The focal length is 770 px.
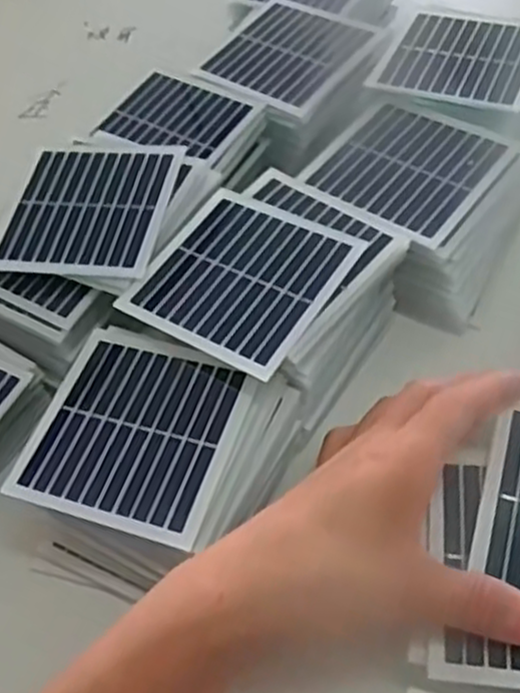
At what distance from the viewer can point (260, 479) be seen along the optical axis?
33.9 cm

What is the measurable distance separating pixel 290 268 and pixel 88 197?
122mm

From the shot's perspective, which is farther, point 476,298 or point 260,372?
point 476,298

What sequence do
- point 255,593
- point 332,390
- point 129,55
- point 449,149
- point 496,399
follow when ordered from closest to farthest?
point 255,593 → point 496,399 → point 332,390 → point 449,149 → point 129,55

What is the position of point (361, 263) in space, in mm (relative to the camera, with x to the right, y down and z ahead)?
(48, -40, 365)

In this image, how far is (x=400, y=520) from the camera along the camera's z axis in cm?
28.1

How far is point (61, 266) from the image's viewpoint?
1.283 ft

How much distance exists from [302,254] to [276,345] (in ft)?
0.183

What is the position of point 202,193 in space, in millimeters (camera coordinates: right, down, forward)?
(-30, -81, 405)

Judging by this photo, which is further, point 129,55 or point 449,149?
point 129,55

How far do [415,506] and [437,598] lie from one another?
3.2 centimetres

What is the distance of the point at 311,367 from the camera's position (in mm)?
351

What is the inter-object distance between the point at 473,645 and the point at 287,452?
11.1 cm

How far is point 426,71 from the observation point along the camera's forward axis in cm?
44.6

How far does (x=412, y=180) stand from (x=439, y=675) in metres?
0.240

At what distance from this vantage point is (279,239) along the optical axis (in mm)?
381

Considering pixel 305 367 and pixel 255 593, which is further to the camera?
pixel 305 367

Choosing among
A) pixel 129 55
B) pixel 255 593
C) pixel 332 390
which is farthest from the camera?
pixel 129 55

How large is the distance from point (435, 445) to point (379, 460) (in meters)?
0.024

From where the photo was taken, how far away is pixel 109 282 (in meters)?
0.382

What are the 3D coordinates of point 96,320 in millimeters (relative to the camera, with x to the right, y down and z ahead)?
(-82, -13, 386)

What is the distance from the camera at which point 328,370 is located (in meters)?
0.366

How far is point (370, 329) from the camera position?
39.1 cm
